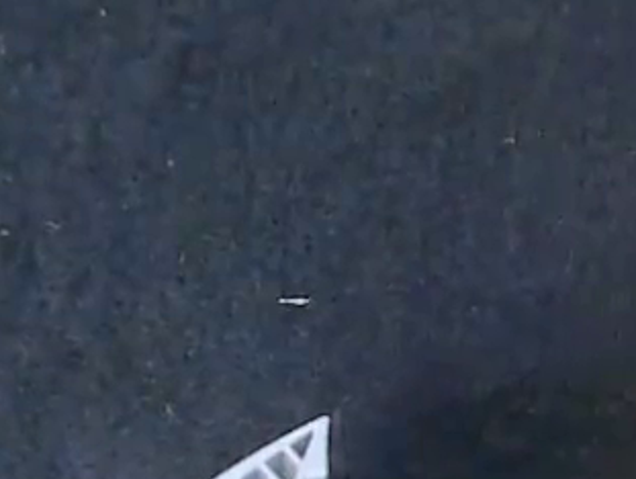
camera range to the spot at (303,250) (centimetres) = 14.4
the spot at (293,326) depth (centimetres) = 14.3
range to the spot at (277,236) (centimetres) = 14.4
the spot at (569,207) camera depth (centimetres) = 14.4
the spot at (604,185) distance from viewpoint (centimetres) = 14.4
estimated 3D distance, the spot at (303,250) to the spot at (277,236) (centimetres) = 0.5
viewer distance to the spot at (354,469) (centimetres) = 14.2
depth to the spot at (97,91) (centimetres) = 14.5
